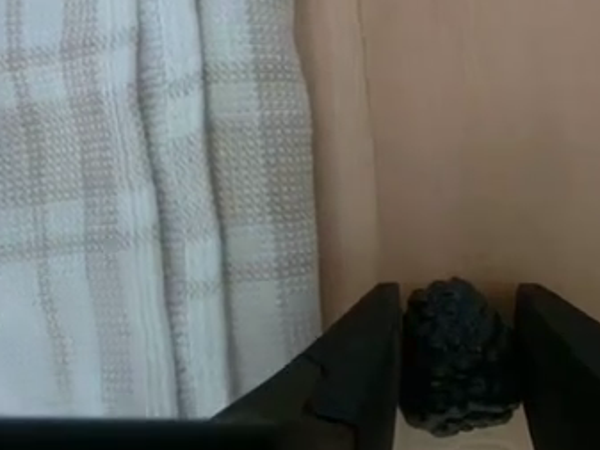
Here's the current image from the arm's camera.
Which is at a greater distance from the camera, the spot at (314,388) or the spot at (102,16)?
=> The spot at (102,16).
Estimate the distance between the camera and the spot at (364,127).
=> Around 9.5 cm.
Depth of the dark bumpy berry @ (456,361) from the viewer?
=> Around 8.3 cm.
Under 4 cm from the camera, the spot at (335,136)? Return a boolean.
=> False
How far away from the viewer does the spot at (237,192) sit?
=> Around 9.1 cm.
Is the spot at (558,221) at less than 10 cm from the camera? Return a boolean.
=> True
